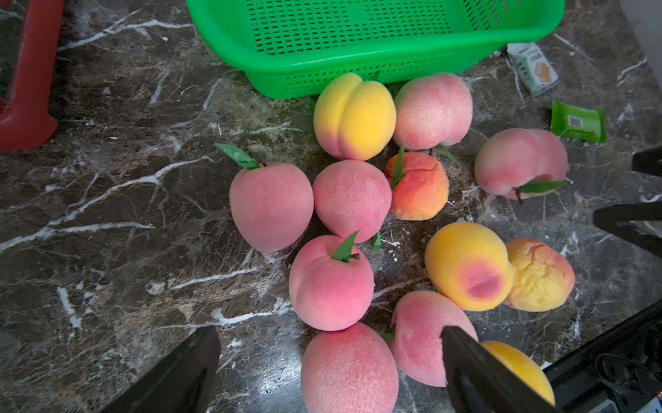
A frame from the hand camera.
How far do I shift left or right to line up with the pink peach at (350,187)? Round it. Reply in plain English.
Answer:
Looks like 2 centimeters right.
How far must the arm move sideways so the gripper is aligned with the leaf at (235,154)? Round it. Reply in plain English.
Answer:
8 centimeters left to line up with the leaf at (235,154).
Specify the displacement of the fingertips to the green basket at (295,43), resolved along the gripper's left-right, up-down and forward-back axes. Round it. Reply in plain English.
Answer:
Move the gripper 4 centimeters left, 13 centimeters up and 28 centimeters forward.
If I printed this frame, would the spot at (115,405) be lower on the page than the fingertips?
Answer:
Yes.
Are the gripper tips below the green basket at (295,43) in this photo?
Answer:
Yes.
